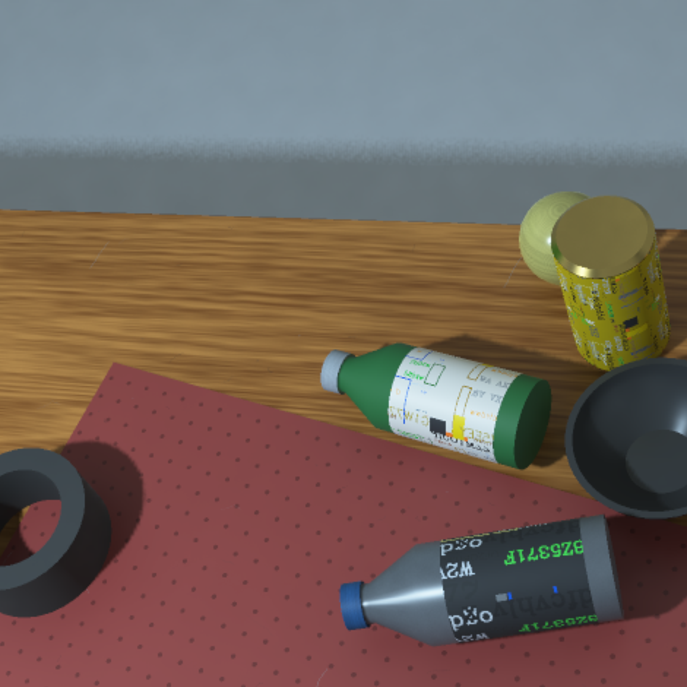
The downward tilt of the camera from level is 53 degrees.
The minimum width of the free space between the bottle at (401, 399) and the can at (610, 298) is 0.040 meters.
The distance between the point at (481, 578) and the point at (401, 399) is 0.149 meters.
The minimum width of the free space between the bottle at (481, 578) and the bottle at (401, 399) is 0.051 meters.
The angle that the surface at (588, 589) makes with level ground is 46 degrees.
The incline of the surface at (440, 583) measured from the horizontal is 15 degrees.
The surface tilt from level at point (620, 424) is 42 degrees.
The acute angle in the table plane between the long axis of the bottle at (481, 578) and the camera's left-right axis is 3 degrees.
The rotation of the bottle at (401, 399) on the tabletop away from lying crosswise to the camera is 26 degrees.
